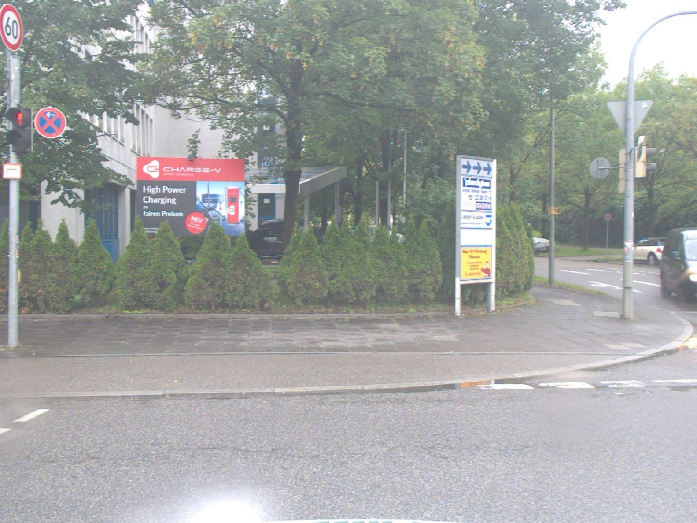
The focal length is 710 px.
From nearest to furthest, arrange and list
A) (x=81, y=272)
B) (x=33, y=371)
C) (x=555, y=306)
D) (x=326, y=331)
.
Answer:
(x=33, y=371) < (x=326, y=331) < (x=81, y=272) < (x=555, y=306)

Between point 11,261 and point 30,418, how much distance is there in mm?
6194

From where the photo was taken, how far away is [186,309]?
12.4m

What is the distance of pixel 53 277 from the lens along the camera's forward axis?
12.0 metres

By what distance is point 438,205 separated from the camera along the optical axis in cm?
1558

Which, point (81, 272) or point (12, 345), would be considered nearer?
point (12, 345)

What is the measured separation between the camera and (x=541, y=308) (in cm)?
1469

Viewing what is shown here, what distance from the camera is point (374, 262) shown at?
12857mm

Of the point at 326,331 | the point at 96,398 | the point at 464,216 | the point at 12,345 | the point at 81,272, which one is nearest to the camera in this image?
the point at 96,398

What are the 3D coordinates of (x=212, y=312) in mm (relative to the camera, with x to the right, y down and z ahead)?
(-2372, 851, 12356)

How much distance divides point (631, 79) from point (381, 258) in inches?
232

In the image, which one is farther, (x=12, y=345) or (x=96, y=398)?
(x=12, y=345)

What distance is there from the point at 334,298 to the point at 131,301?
3627mm

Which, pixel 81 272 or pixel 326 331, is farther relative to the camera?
pixel 81 272

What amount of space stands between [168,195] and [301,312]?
331 cm

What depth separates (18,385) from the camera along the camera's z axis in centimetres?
780

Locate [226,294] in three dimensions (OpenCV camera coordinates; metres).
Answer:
(-2.18, 0.57, 12.65)

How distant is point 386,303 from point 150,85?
605cm

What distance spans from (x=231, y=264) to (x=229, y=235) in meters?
1.27

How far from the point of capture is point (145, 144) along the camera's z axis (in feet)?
106

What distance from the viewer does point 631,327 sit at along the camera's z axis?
12.5 m

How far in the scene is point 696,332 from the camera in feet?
40.4

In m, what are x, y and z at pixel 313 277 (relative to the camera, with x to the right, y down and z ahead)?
(-0.63, 0.27, 12.61)
